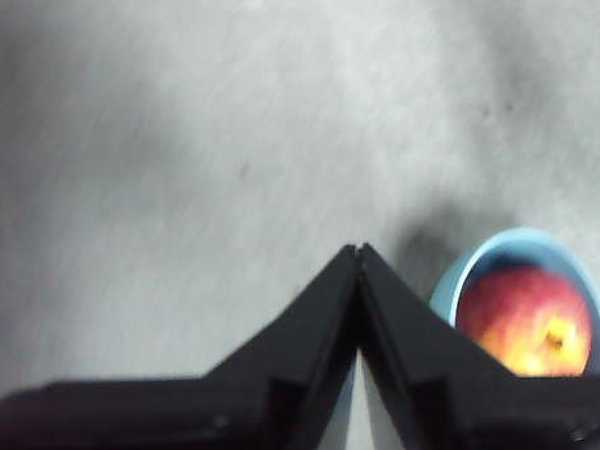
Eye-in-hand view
The bowl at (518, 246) within 20in of the fingers' ends? Write 1 for yes and 0 for no. -> 1
Along the hand's own axes, what displacement gets it to the apple? -> right: 3.6in; down: 5.1in; forward: 6.5in
